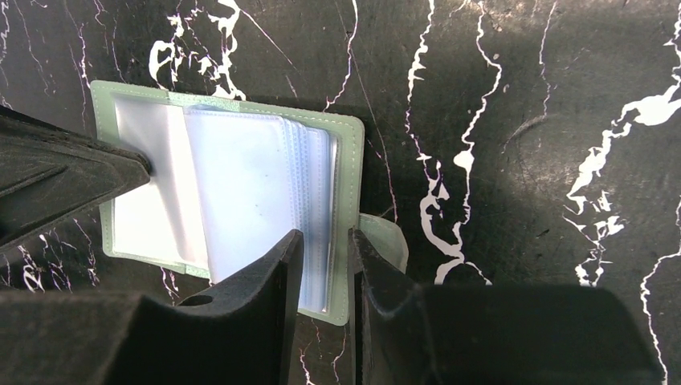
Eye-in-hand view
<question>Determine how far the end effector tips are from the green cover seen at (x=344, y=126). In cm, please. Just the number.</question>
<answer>4.7</answer>
